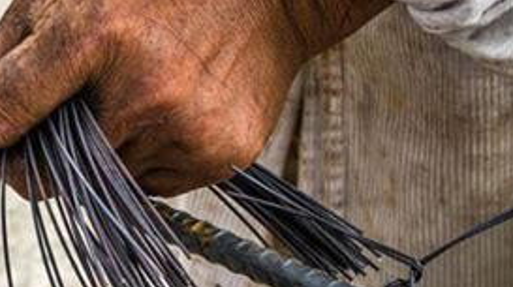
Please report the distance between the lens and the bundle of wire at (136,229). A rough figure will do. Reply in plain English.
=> In this image, the depth of the bundle of wire at (136,229) is roughly 34 inches.
